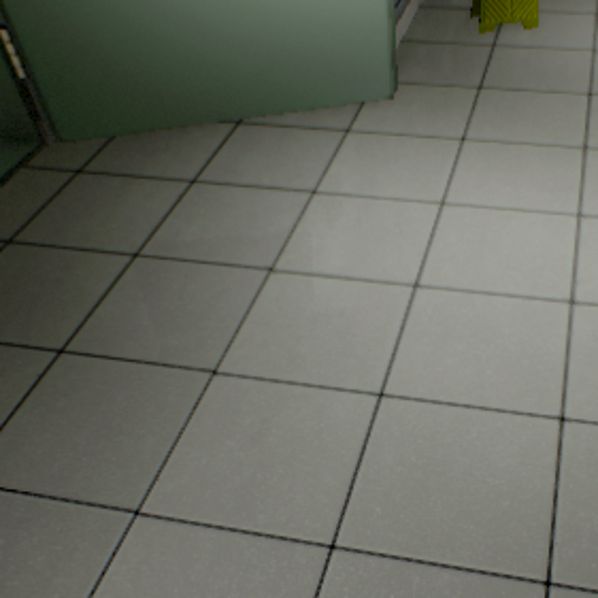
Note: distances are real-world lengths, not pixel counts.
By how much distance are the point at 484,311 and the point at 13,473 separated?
140 centimetres

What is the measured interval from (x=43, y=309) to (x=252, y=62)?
4.57 feet

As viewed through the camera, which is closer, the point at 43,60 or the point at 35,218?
the point at 35,218

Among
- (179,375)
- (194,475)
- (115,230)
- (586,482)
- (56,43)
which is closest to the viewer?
(586,482)

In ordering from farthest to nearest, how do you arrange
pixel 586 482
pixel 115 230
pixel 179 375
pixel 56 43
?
pixel 56 43 → pixel 115 230 → pixel 179 375 → pixel 586 482

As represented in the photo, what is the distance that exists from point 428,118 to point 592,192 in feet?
2.89

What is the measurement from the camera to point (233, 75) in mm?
3153

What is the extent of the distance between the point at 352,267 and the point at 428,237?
309 millimetres

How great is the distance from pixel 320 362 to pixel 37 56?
71.5 inches

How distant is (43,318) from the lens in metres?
2.36

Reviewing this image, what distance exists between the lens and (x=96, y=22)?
9.84ft

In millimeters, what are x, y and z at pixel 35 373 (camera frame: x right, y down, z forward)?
(-761, 244, 2153)

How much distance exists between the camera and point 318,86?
320cm

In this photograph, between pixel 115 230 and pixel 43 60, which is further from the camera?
pixel 43 60

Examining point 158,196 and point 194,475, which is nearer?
point 194,475

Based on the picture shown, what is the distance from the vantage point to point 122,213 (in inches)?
111

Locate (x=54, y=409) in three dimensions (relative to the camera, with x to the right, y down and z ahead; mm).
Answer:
(-673, 331, 2019)

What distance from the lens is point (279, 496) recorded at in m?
1.66

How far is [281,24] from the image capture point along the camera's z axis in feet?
10.0

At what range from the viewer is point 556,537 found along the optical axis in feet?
4.72

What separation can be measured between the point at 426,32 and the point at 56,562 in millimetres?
3310

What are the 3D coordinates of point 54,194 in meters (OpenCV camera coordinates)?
(-0.92, -0.36, 2.99)

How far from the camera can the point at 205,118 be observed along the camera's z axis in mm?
3245
